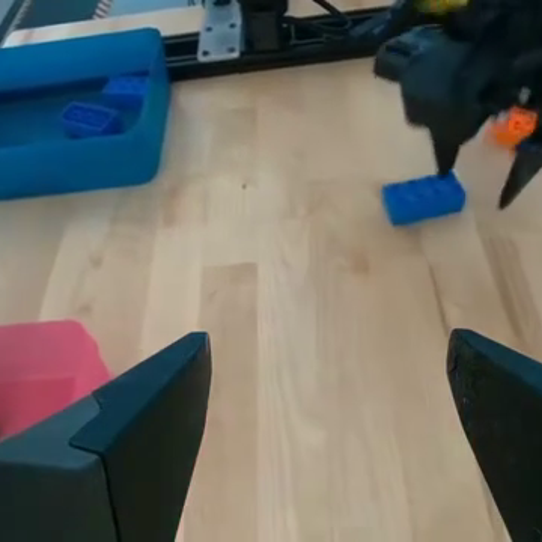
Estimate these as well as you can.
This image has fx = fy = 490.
**How wide is the blue block where the fingers would close on it? Roughly is fine. Use a full sentence.**
The width across the blue block works out to 35 mm.

**Tell me the distance from the camera to the blue block. Roughly is fine. Use a full sentence.**
From the lens, the blue block is about 409 mm away.

**Tell me how long the blue block is, end to end. Roughly is fine. Tell me briefly.**
At its longest, the blue block measures roughly 68 mm.

